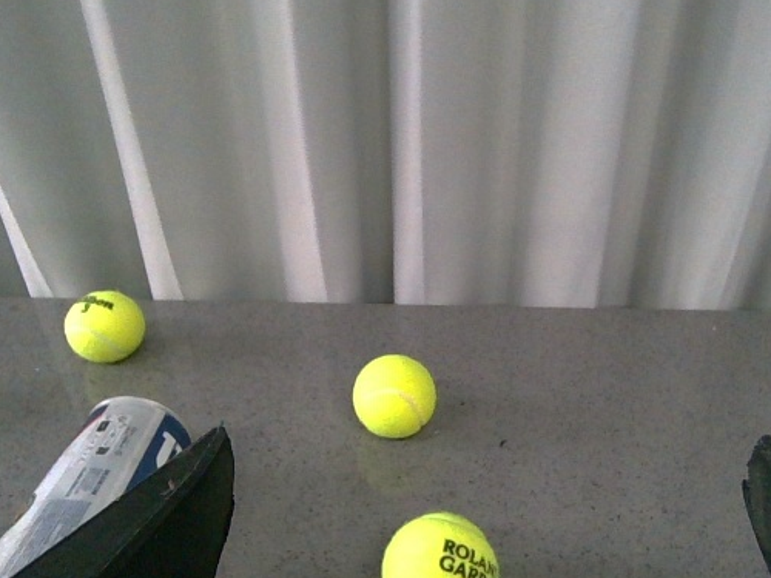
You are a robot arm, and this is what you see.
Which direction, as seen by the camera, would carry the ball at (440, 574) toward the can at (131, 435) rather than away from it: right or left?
left
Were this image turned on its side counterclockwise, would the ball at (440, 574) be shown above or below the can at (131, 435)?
above
